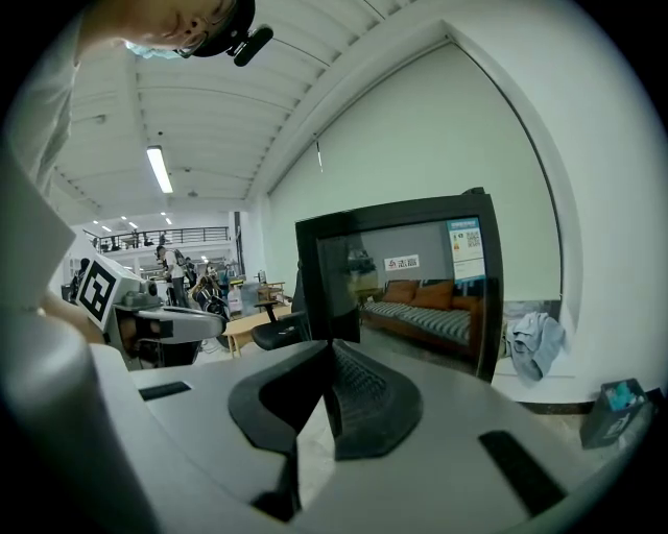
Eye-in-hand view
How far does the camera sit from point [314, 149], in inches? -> 68.5in.
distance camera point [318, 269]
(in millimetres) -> 284mm.
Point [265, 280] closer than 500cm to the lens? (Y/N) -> Y.
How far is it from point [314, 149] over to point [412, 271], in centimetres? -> 212.2cm.
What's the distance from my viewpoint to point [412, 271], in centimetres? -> 25.1cm.
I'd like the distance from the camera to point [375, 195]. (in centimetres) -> 122.3cm.
